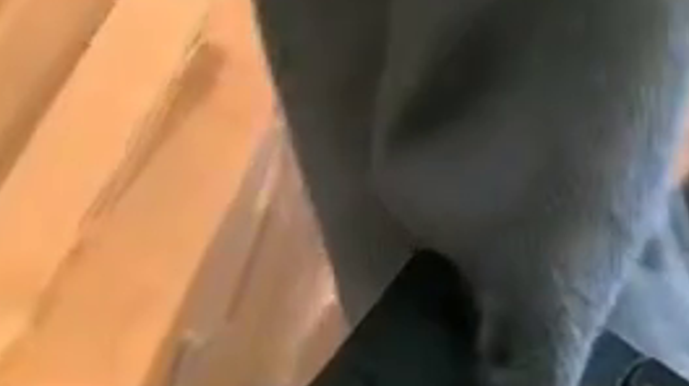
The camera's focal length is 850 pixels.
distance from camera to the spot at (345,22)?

10.6 cm

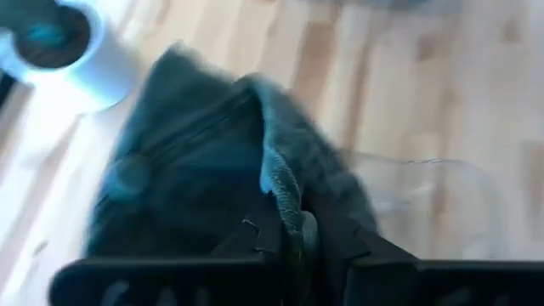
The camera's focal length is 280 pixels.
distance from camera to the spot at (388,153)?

30.9 cm

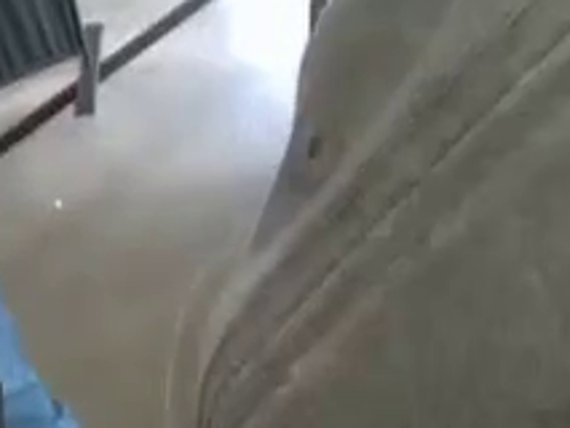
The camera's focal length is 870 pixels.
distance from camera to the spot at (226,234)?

205.4 cm

